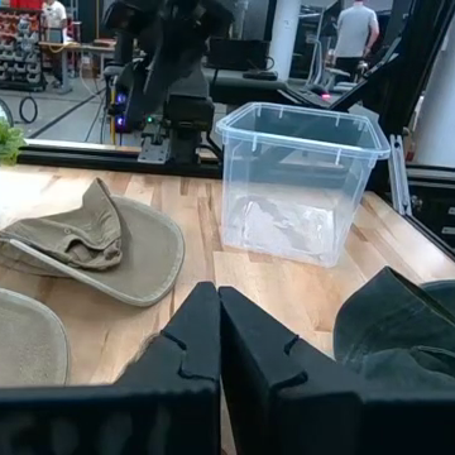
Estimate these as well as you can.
> Tell me if the bin @ (302, 152) would slide into a 10 inches opening without touching the sides.
A. Yes B. No
A. Yes
> Estimate how far from the lens the bin @ (302, 152) is.
A. 11.6 inches B. 16.4 inches C. 23.1 inches
B. 16.4 inches
